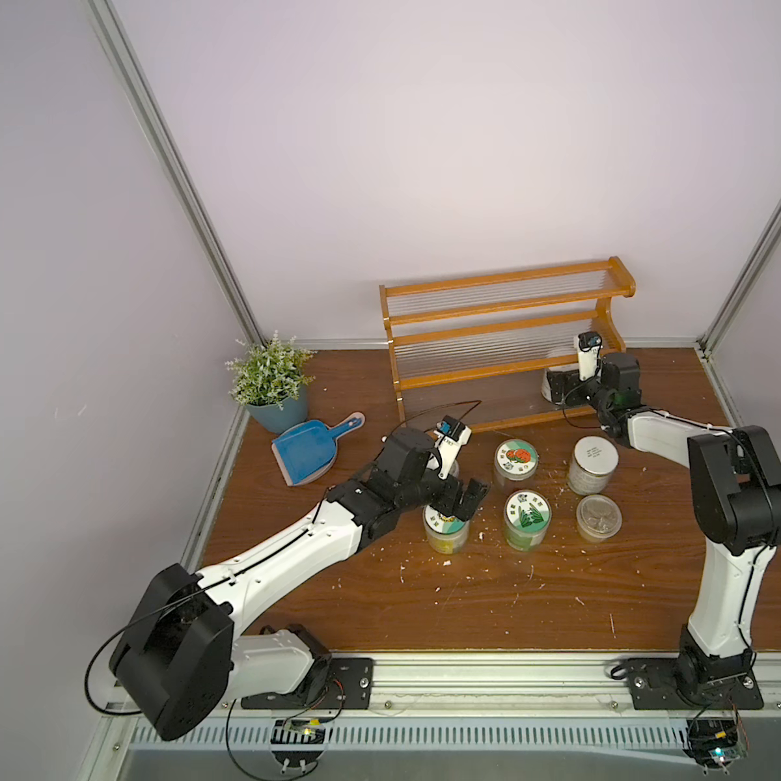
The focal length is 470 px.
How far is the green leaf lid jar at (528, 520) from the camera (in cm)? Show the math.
Opposite edges: (528, 489), (528, 551)
Actual size ≈ 11.2 cm
Apparent size = 551 - 489 = 62 px
Depth = focal length * actual size / apparent size = 470 * 11.2 / 62 = 84.9 cm
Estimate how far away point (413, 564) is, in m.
0.876
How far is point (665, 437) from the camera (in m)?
0.671
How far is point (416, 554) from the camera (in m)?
0.887
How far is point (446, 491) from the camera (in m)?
0.733
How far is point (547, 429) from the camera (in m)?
1.067
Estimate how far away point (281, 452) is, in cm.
103.6
